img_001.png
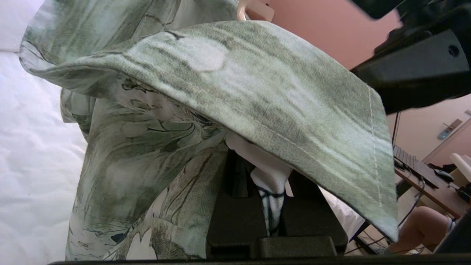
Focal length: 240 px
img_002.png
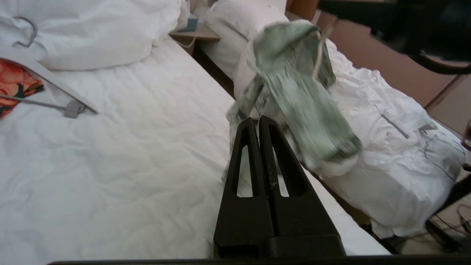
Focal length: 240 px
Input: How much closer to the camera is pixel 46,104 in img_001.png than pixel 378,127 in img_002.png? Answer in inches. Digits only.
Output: 17.6
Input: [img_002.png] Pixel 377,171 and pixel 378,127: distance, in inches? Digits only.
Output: 7.6
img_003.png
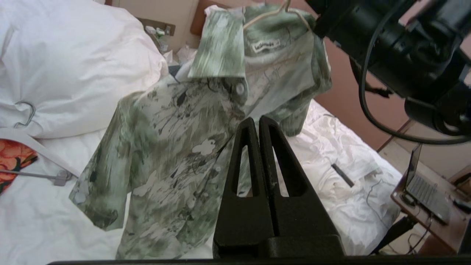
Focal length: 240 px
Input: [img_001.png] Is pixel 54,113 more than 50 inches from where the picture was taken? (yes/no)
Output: no
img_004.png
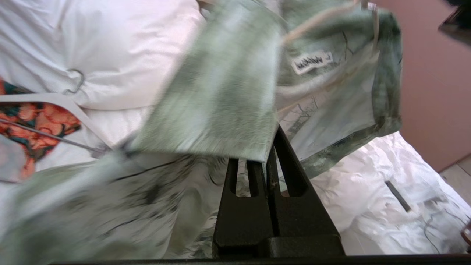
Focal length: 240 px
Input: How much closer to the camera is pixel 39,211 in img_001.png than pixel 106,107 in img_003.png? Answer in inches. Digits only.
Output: 22.6
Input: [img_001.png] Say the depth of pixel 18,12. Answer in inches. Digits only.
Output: 25.8
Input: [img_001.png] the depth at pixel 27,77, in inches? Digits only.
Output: 25.0
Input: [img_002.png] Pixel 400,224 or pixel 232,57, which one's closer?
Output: pixel 400,224
